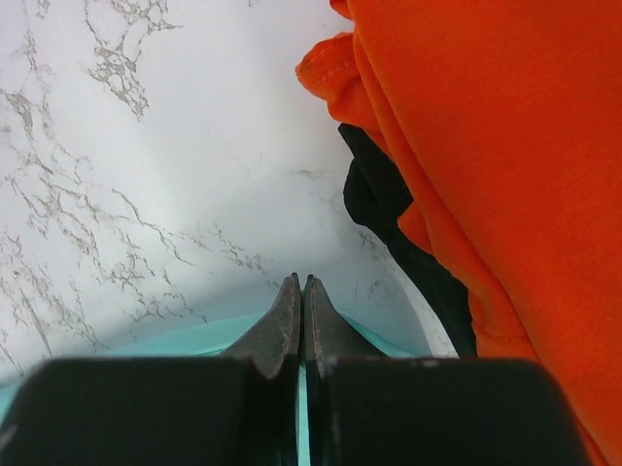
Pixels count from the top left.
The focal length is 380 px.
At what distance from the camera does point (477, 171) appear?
around 10.4 centimetres
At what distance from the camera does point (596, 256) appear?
around 9.6 centimetres
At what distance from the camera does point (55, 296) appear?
around 25.3 centimetres
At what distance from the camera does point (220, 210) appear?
around 20.7 centimetres
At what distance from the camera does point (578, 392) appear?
around 9.9 centimetres
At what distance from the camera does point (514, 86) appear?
around 10.2 centimetres
